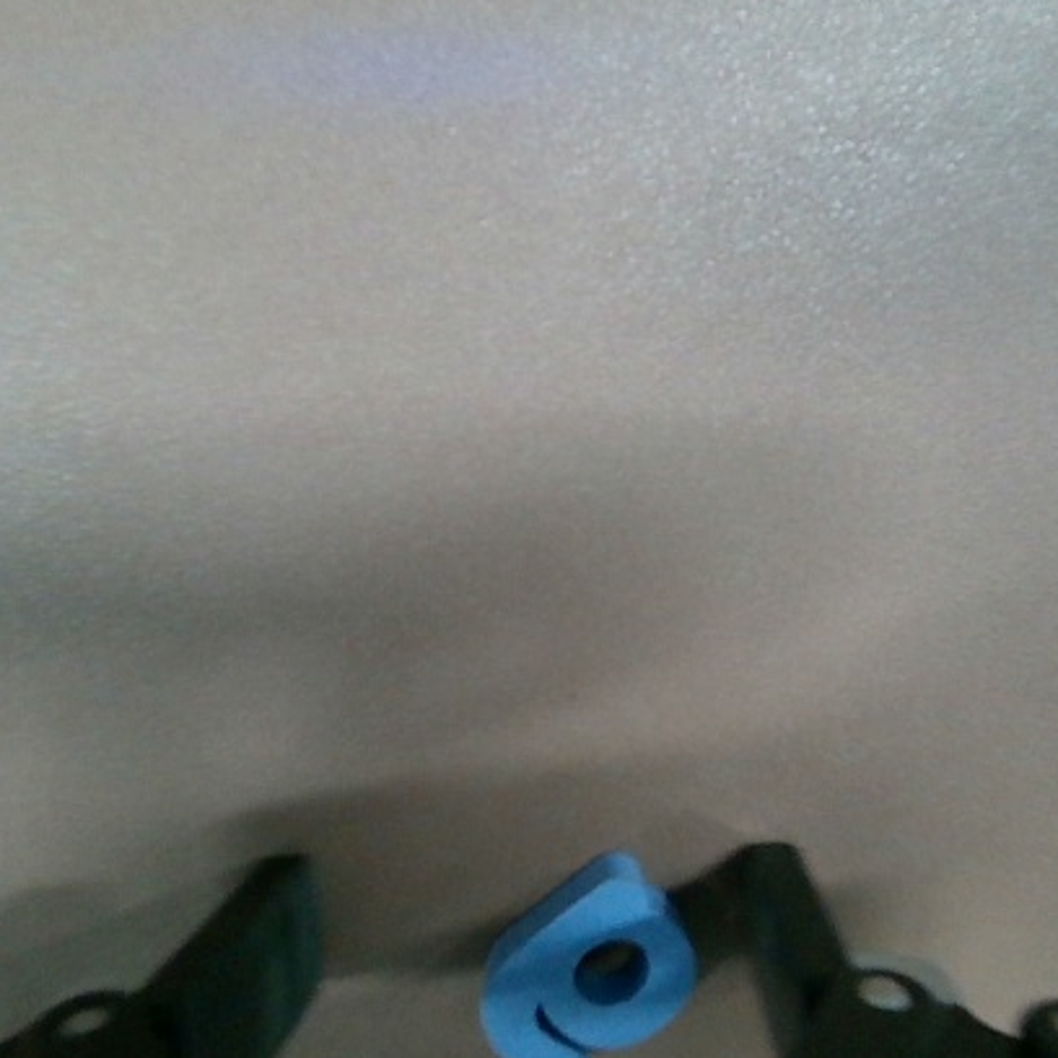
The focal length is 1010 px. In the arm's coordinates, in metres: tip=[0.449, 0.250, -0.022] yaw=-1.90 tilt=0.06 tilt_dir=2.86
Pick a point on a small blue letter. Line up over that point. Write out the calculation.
Small blue letter: pixel (592, 976)
Going straight down, the gripper lands at: (530, 880)
Error right in the picture ≈ 0.009 m
Error up in the picture ≈ -0.005 m
Picture right, in the arm's axes = (cos(yaw), sin(yaw)) = (cos(-1.90), sin(-1.90)) = (-0.323, -0.946)
Picture up, in the arm's axes = (-sin(yaw), cos(yaw)) = (0.946, -0.323)
Move = error right × picture right + error up × picture up = 0.009 × (-0.323, -0.946) + (-0.005) × (0.946, -0.323) = (-0.008, -0.007) m
Goal = tip + move = (0.449, 0.250) + (-0.008, -0.007) = (0.441, 0.243) m
Length of the move = √((-0.008)² + (-0.007)²) = 0.011 m
Lined up to begin with (within 0.02 m)? 0.011 < 0.02, so yes
